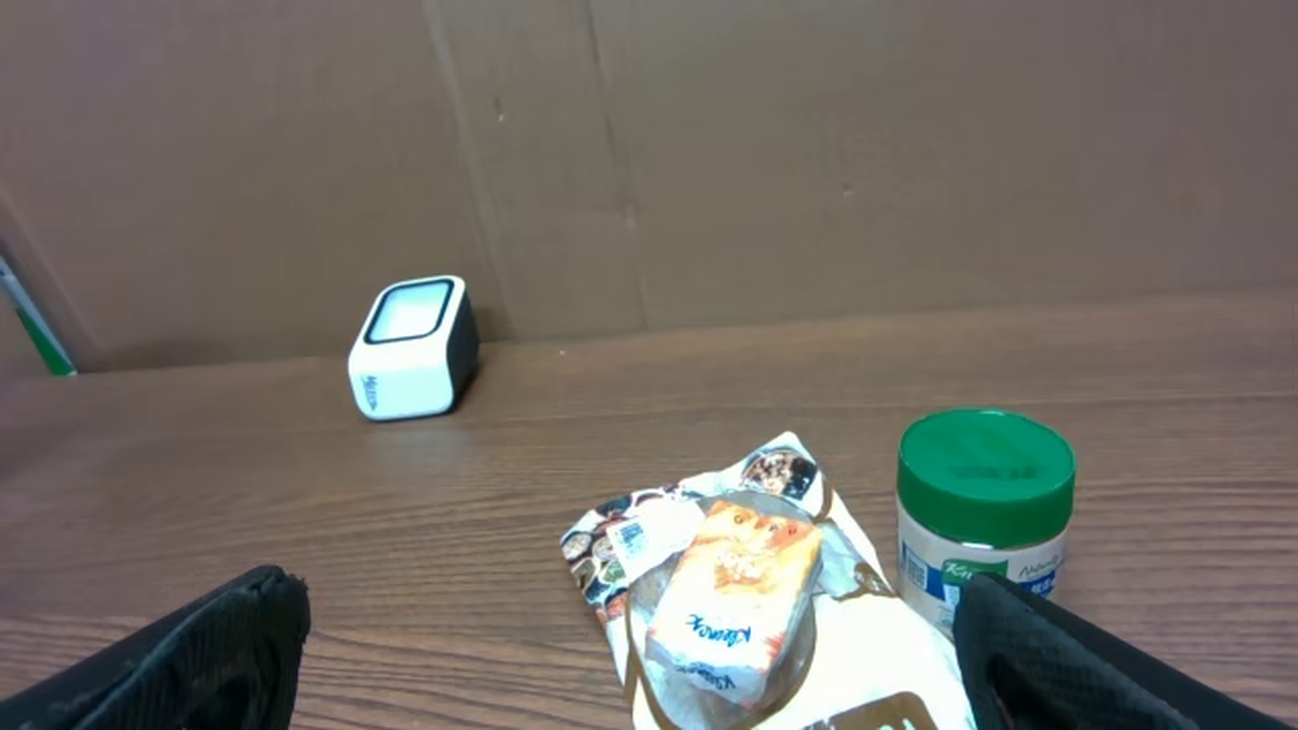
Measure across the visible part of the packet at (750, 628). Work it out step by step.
Actual size ≈ 12.4 cm
Endpoints: (621, 678), (882, 578)
Size in the image = √((882 - 621)² + (678 - 578)²) = 280 px
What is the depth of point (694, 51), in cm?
52.8
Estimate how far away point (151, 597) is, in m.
0.411
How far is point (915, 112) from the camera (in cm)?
51.3
